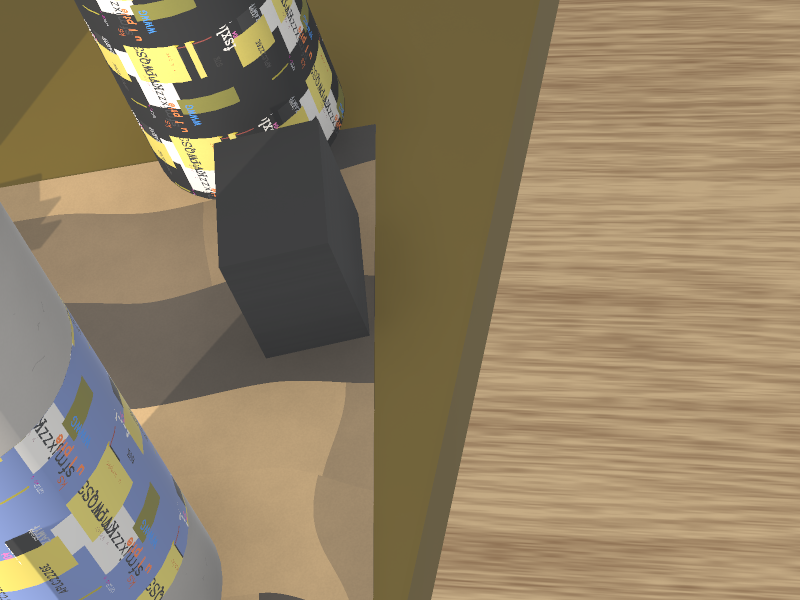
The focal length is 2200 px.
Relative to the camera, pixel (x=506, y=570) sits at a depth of 1.63 m.
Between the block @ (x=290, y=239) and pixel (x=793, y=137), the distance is 1.05 m.
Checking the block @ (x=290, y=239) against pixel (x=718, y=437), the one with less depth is the block @ (x=290, y=239).
